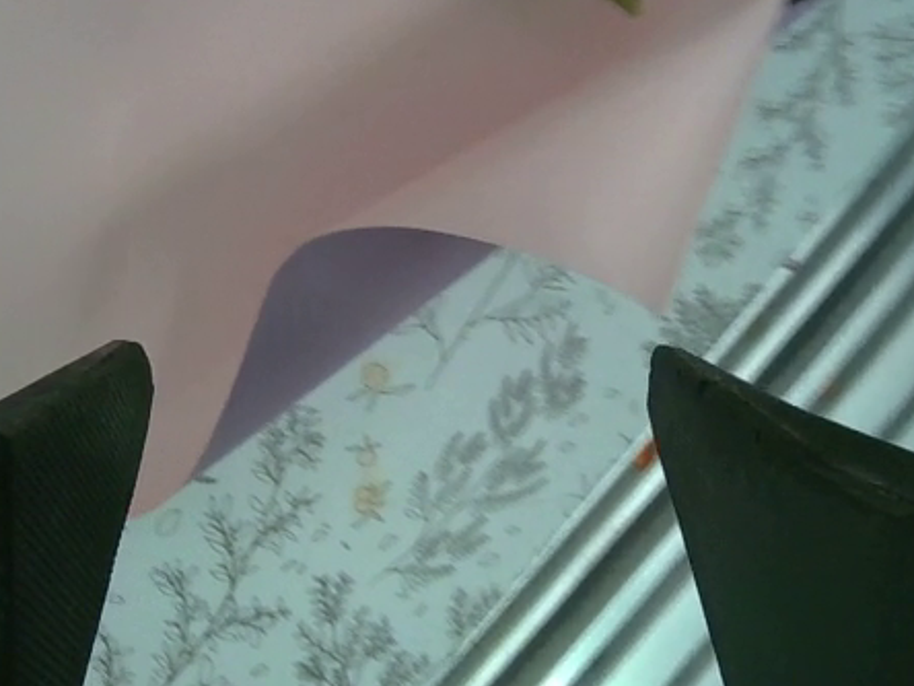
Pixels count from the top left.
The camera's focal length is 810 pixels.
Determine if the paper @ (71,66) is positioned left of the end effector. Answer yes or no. Yes.
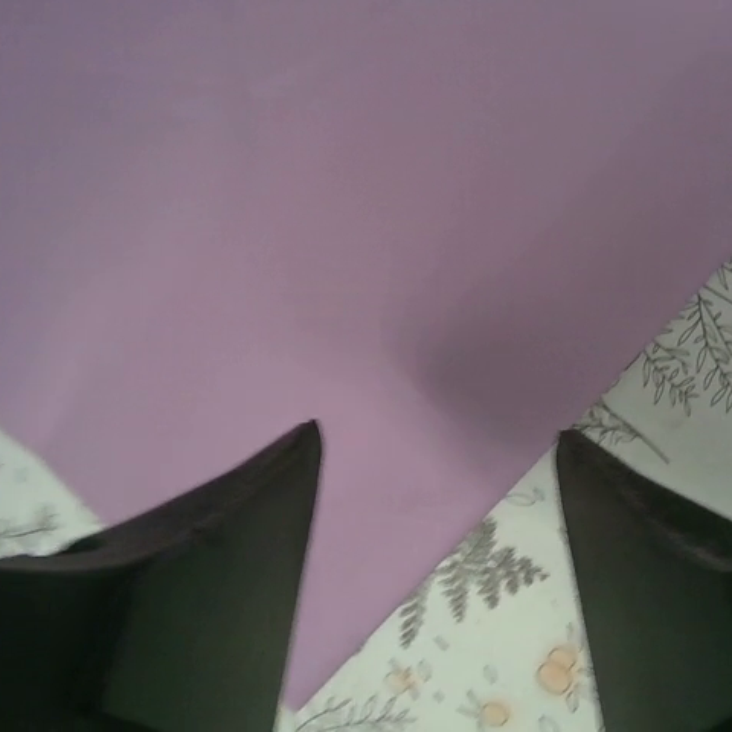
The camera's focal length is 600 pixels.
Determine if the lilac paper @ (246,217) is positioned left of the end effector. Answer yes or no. Yes.
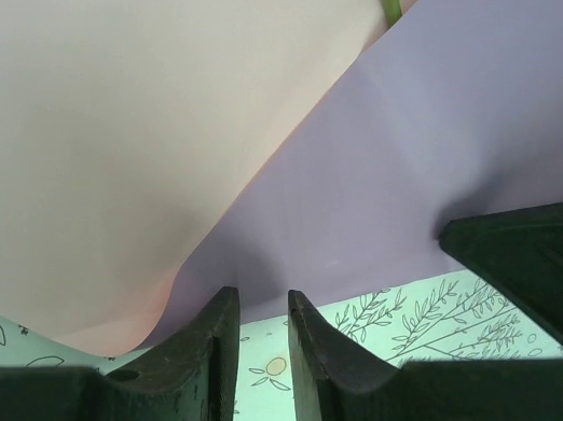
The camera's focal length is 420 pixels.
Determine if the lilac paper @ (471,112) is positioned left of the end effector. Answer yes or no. No.
